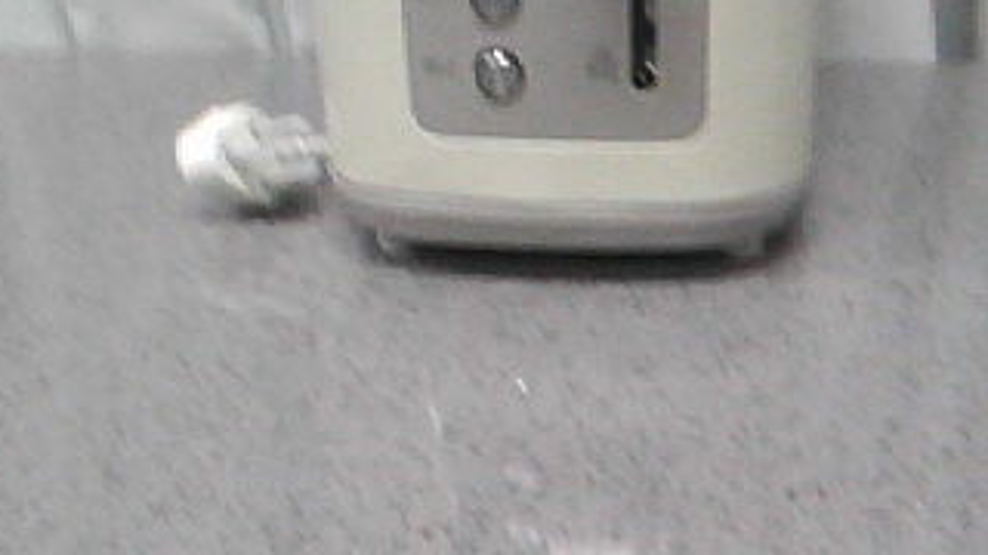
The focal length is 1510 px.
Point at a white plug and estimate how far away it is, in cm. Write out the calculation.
Location: (248, 158)
Opposite edges: (251, 106), (251, 211)
Apparent size = 211 - 106 = 105 px
Actual size ≈ 3.4 cm
Distance from the camera = focal length · actual size / apparent size = 1510 · 3.4 / 105 = 48.9 cm
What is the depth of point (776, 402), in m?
0.39
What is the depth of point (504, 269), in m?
0.47
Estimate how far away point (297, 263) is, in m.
0.47
